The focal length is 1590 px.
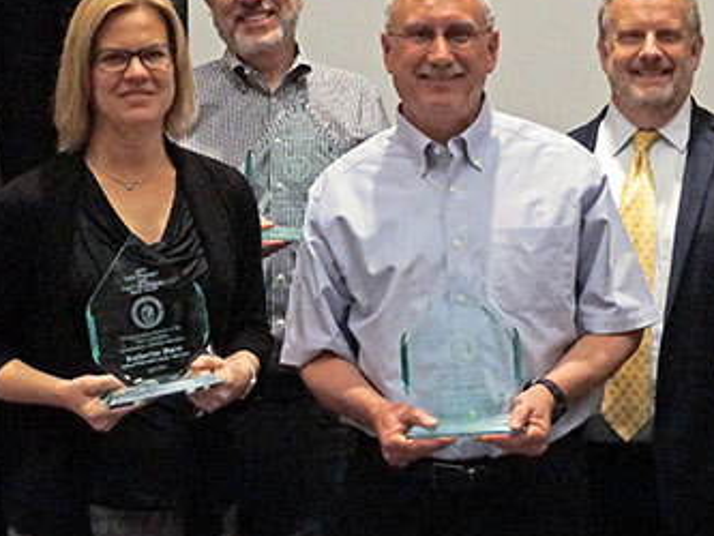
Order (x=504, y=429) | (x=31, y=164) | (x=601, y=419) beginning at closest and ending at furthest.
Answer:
1. (x=504, y=429)
2. (x=601, y=419)
3. (x=31, y=164)

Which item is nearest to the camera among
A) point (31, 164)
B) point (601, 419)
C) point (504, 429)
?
point (504, 429)

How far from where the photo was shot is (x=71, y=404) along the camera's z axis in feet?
7.34

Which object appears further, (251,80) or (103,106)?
(251,80)

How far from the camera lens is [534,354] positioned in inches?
93.4

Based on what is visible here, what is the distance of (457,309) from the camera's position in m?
2.28

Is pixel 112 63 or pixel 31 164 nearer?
pixel 112 63

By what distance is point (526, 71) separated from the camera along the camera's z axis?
3836mm

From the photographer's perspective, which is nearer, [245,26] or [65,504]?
[65,504]

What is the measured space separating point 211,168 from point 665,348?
84 cm

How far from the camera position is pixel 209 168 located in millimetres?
2454

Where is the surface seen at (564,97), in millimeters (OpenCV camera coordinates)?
(502, -412, 3846)

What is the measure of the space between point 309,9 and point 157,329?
67.0 inches

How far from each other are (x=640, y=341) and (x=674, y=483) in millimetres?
290

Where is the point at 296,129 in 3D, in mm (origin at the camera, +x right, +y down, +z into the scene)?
(-103, -238, 2737)

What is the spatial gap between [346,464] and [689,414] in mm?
588

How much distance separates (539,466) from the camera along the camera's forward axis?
92.7 inches

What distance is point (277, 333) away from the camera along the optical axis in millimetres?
2739

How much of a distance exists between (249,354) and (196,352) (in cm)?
10

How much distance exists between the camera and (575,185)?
7.88ft

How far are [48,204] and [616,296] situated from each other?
33.5 inches

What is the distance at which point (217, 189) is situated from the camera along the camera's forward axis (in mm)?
2433

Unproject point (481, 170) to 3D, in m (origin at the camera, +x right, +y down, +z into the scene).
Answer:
(0.19, -0.15, 2.40)
